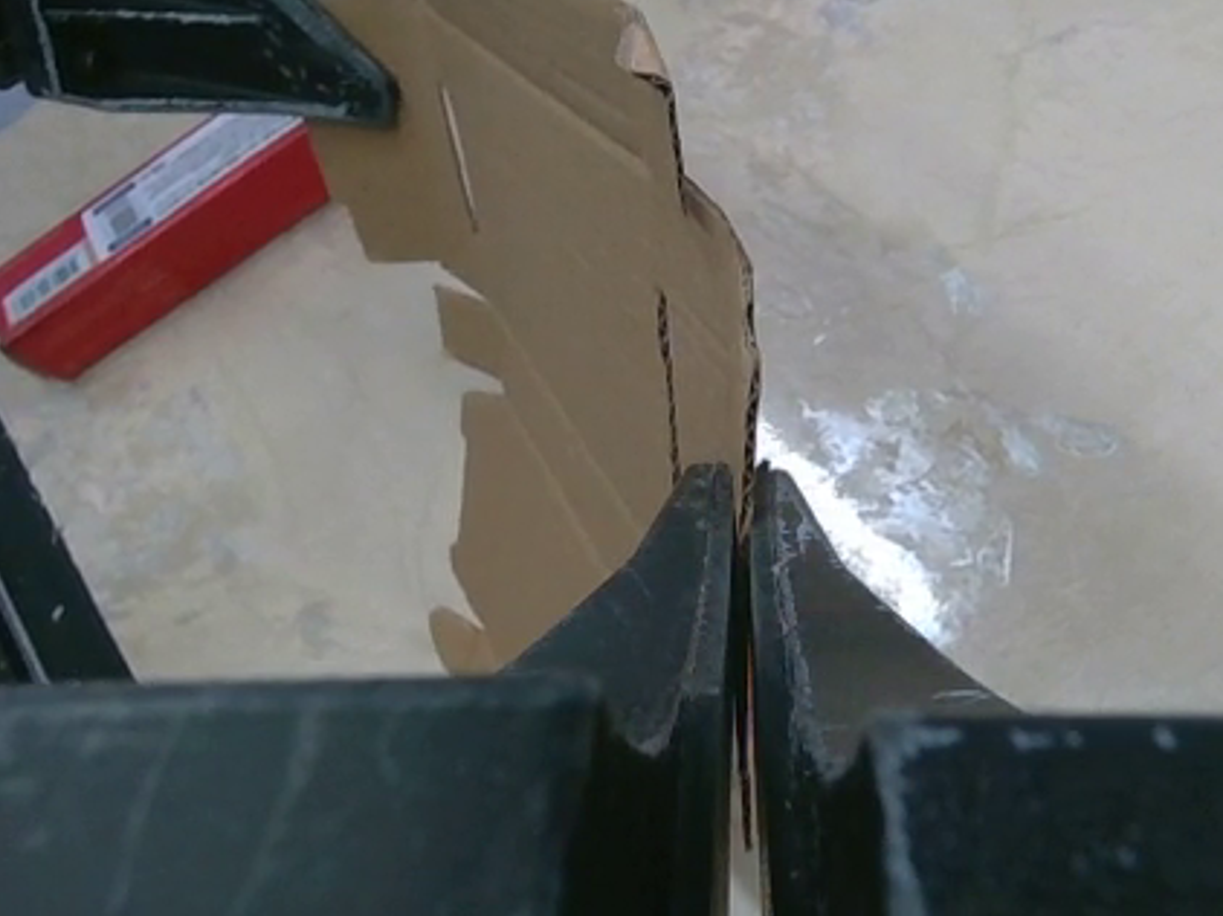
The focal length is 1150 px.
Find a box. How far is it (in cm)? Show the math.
Pixel: (239, 178)
Opposite edges: (117, 186), (191, 293)
Size in the image = sqrt((191 - 117)^2 + (293 - 186)^2) = 130 px
True size ≈ 5.9 cm
Distance = focal length * true size / size in the image = 1150 * 5.9 / 130 = 52.2 cm
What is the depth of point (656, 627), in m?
0.09
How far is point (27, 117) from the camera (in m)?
0.64
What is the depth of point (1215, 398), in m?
0.40
